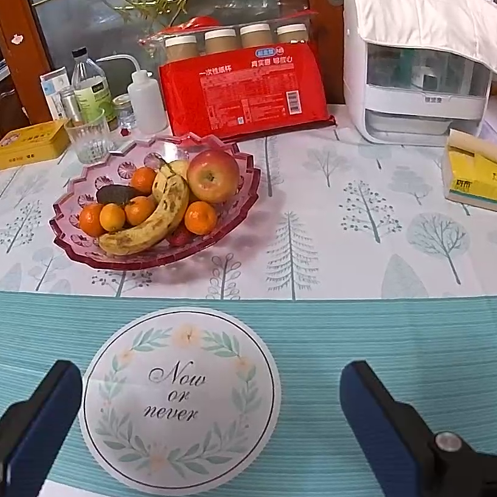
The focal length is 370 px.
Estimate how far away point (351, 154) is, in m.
0.57
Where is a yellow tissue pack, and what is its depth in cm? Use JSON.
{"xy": [481, 174], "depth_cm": 42.2}
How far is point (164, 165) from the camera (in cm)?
47.7
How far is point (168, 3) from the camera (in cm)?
62.3
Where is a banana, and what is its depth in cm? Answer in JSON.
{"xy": [166, 218], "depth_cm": 43.4}
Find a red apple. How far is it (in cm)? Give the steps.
Location: (214, 171)
Edges: (213, 149), (213, 203)
Size in pixels = 203 − 149 = 54 px
True size ≈ 6.9 cm
Distance = focal length × true size / size in pixels = 370 × 6.9 / 54 = 47.3 cm
